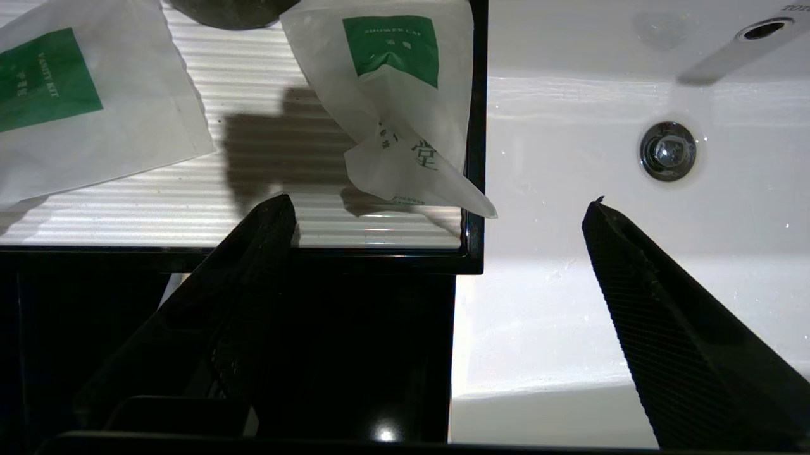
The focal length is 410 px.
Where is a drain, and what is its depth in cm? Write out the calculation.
Position in the image: (667, 143)
Edge pixels: (668, 122), (668, 181)
Span in the image = 181 - 122 = 59 px
Actual span ≈ 5.7 cm
Distance = focal length × actual span / span in the image = 410 × 5.7 / 59 = 39.6 cm
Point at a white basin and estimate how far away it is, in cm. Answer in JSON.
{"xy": [591, 57], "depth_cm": 32.1}
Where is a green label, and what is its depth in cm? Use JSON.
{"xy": [49, 93], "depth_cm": 12.2}
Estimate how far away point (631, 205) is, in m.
0.390
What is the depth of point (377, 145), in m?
0.122
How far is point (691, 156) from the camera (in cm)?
39.6
